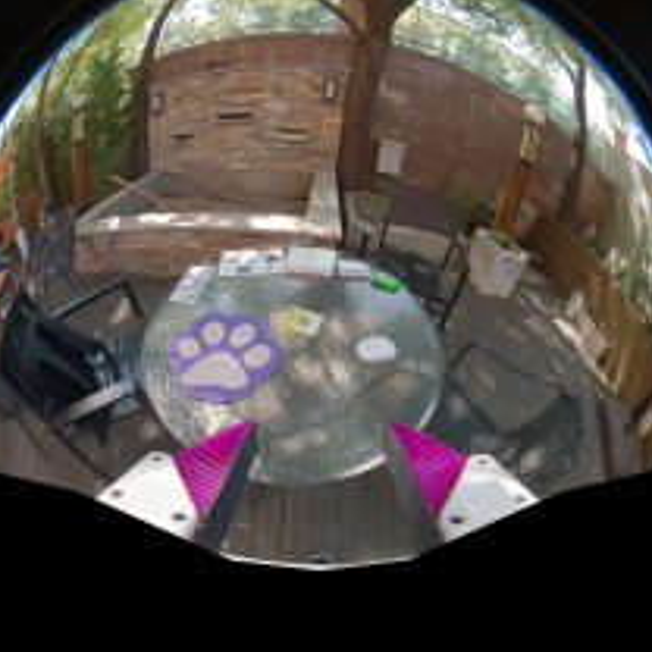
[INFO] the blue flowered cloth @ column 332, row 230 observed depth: blue flowered cloth not visible
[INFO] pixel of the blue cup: not visible
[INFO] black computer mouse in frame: no
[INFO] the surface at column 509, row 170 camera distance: 285.2 centimeters
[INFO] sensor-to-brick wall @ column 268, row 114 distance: 244.8 centimeters
